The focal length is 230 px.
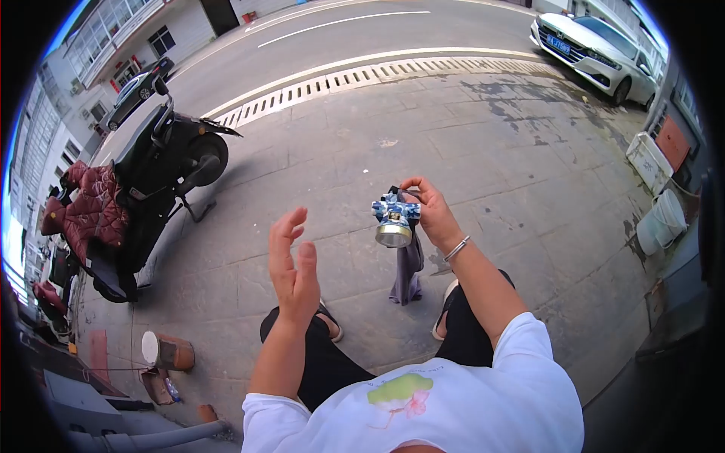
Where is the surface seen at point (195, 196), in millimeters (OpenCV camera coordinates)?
(-1186, -218, 1354)

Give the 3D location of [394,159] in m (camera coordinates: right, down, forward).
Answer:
(0.193, -0.383, 1.274)

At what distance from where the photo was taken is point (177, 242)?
118.3cm

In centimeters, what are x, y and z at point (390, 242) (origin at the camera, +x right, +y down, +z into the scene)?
(4.1, 2.1, 32.1)

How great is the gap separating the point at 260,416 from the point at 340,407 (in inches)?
4.66

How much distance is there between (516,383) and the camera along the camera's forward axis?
17.9cm

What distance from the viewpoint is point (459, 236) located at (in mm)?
342

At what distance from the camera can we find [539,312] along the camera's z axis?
716mm

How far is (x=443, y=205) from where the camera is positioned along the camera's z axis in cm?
34.8

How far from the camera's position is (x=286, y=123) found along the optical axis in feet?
5.515

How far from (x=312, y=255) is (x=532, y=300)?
3.120ft

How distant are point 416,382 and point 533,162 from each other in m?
1.408

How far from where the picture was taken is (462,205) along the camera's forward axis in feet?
3.410

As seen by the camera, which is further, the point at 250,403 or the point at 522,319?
the point at 522,319

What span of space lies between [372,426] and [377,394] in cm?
7.3

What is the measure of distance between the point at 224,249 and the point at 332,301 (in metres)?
0.728

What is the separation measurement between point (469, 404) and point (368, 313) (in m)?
0.683

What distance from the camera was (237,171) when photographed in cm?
143.2

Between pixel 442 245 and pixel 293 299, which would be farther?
pixel 442 245

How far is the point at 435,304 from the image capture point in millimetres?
836
